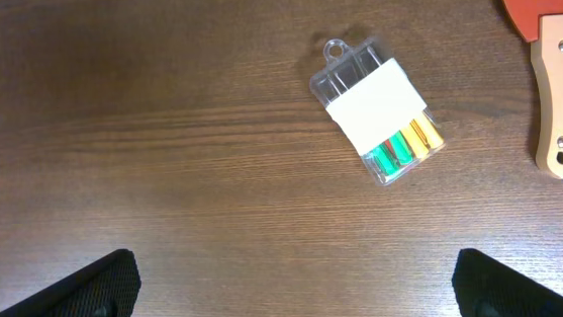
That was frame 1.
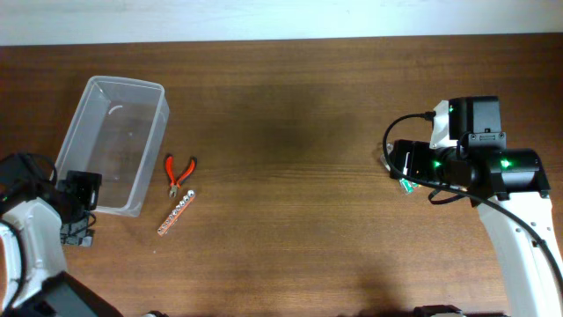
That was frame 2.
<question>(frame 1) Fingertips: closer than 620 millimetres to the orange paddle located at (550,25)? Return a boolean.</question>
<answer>True</answer>
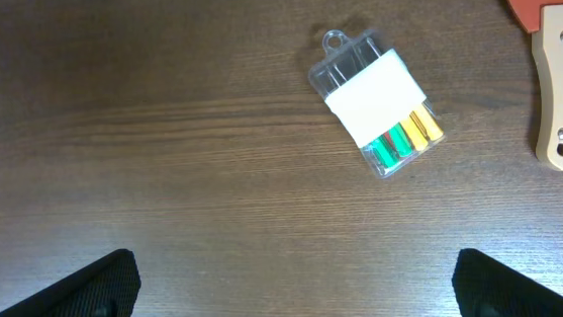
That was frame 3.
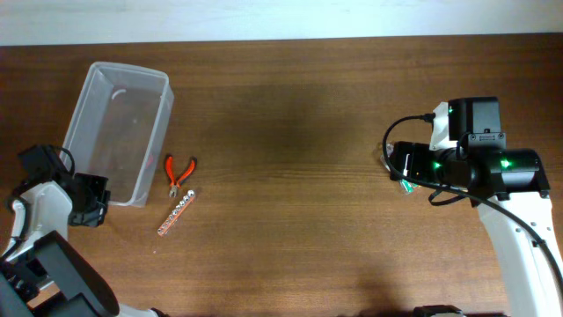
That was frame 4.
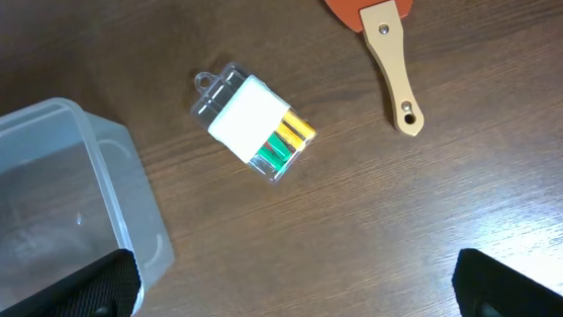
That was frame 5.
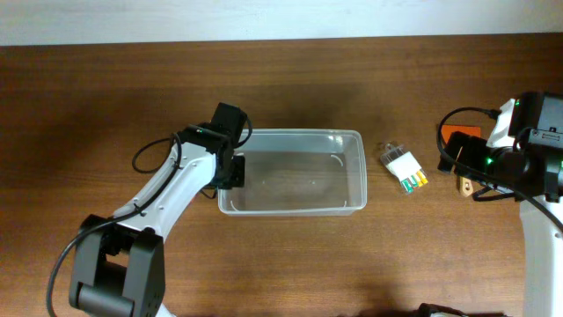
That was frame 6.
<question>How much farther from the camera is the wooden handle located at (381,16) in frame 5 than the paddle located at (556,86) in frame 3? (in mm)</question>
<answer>56 millimetres.</answer>
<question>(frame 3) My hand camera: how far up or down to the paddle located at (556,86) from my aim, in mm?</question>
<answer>Up 7 millimetres.</answer>
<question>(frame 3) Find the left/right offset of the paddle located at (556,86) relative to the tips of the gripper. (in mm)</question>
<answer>Right 209 millimetres.</answer>
